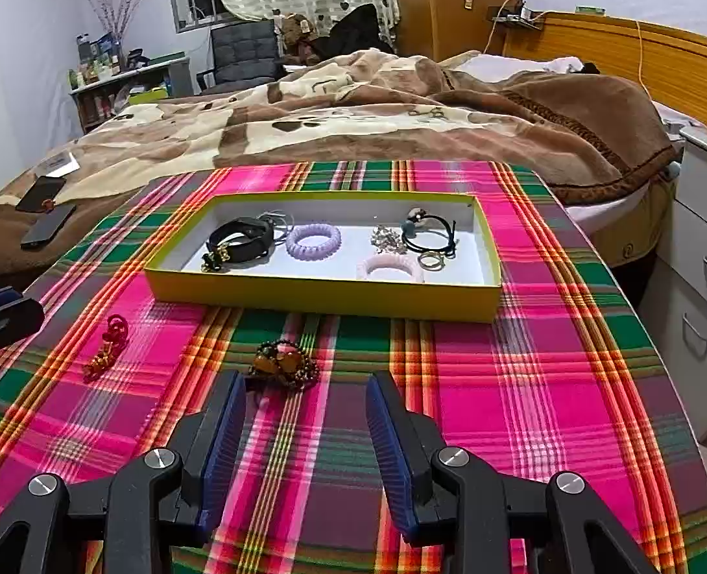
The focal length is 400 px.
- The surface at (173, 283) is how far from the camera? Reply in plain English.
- Around 11.7 in.
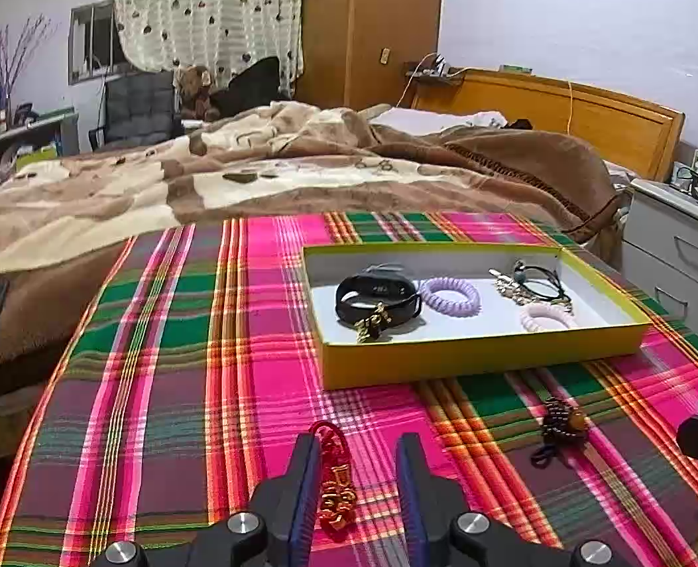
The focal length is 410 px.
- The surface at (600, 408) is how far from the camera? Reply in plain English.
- Around 9.1 in.
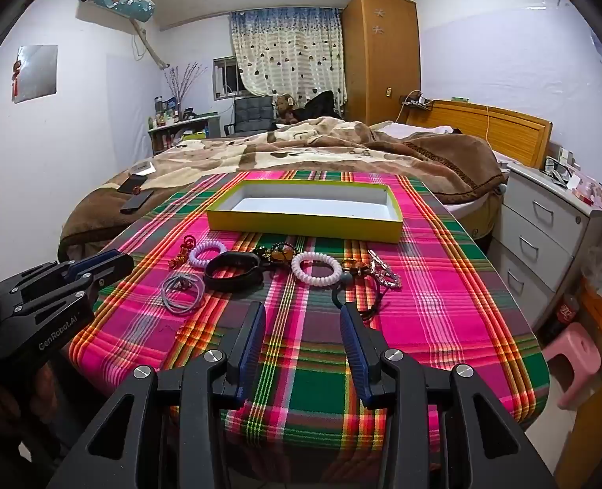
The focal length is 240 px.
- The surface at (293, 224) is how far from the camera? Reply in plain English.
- Around 12.7 in.
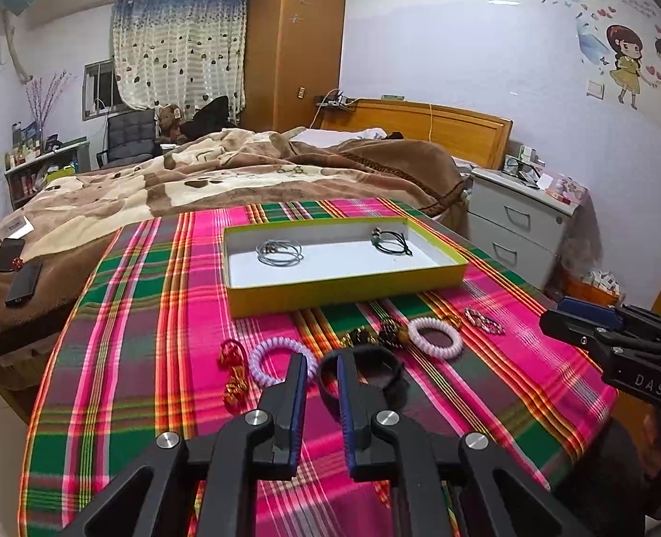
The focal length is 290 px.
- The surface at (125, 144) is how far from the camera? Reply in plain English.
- Around 71.9 in.
